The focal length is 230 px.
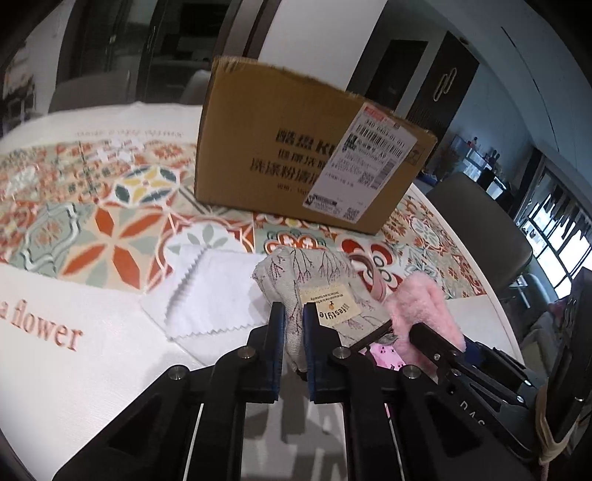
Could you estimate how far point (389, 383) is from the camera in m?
0.065

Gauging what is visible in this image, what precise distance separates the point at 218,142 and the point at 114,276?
0.465 feet

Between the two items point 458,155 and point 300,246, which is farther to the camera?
point 458,155

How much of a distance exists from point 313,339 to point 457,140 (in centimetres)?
330.2

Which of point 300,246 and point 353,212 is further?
point 353,212

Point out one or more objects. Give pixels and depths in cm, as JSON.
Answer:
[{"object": "grey fabric pouch", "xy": [315, 285], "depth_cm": 14.3}, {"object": "cardboard box", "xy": [296, 148], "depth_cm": 18.9}, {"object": "white zigzag-edged cloth", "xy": [211, 292], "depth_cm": 15.9}]

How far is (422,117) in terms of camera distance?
6.452 feet

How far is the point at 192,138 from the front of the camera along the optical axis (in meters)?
0.338

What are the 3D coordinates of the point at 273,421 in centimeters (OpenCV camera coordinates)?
(-1.2, 10.4, 11.1)

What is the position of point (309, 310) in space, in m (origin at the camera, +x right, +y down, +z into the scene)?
(0.008, 0.029, 0.111)

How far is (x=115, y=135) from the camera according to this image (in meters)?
0.282

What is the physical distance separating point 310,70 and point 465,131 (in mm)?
2461

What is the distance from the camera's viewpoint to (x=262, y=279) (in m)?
0.134

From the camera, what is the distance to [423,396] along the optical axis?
0.052 meters

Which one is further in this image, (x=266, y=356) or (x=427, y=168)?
(x=427, y=168)

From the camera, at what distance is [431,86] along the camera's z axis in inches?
65.61

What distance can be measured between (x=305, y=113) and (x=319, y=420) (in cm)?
23.1

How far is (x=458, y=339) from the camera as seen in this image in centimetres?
13.3
